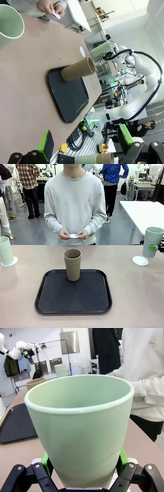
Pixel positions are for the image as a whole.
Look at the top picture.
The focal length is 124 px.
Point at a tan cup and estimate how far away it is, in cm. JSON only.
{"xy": [79, 68], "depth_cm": 55.8}
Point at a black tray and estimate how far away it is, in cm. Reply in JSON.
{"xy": [68, 100], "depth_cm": 61.1}
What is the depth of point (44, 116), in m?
0.426
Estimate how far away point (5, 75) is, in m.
0.319
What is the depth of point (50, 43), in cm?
60.2
